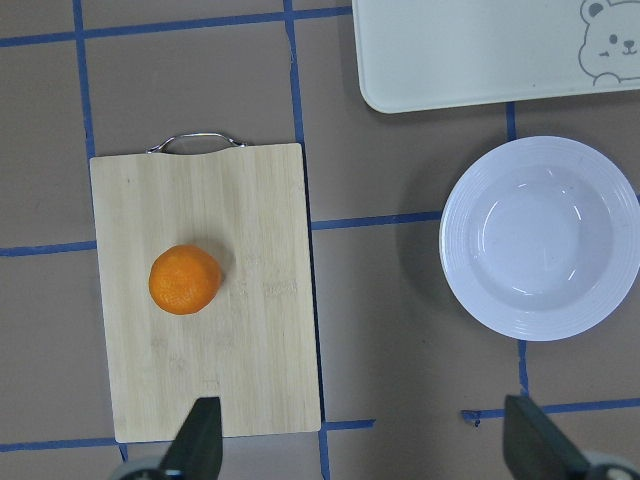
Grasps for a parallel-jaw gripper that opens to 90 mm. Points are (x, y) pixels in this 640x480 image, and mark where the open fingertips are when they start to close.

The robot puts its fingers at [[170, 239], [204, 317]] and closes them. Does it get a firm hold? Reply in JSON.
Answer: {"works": true}

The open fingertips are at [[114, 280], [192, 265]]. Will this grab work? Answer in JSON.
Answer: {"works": false, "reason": "finger_hits_object"}

